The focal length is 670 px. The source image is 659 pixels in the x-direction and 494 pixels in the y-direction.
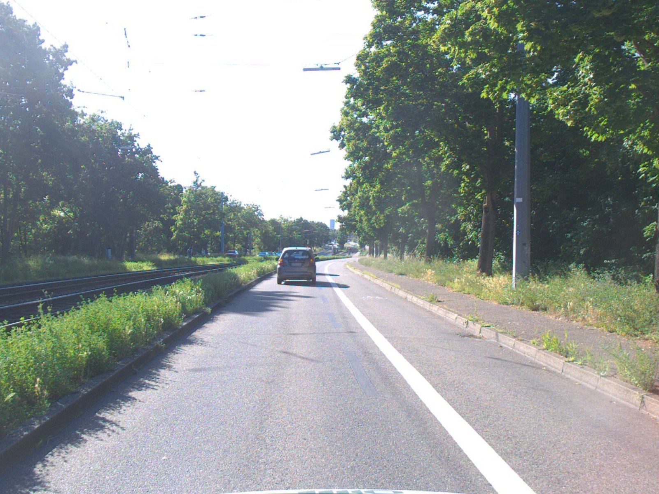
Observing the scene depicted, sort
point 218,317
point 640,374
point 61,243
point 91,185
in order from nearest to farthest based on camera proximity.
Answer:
1. point 640,374
2. point 218,317
3. point 91,185
4. point 61,243

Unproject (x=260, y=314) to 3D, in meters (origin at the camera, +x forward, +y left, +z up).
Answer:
(14.97, 1.57, -1.45)

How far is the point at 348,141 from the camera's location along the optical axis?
34.9m

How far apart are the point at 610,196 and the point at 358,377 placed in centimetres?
1977

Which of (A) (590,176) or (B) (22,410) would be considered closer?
(B) (22,410)

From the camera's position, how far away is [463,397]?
6.93 m

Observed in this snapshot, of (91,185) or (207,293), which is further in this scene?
(91,185)

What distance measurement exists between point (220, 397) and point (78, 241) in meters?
63.5

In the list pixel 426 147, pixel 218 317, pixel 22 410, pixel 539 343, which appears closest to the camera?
pixel 22 410

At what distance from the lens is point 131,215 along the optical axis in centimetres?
5918

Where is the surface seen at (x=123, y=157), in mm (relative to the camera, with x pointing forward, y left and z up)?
(56636, 17632, 7276)

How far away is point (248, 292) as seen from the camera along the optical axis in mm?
22603

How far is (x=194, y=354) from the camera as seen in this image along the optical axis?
930cm

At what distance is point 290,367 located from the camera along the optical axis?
27.7ft

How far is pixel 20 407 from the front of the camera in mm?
5233

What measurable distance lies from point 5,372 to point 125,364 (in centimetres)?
265

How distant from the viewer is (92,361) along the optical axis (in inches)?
280

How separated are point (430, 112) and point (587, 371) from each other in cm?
1482

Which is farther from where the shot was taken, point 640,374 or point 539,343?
point 539,343

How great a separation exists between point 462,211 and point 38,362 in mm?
37059

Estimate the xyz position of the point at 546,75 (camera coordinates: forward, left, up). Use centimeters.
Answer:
(1278, -414, 312)

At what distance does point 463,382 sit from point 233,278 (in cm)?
1469

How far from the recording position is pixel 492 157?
2350cm
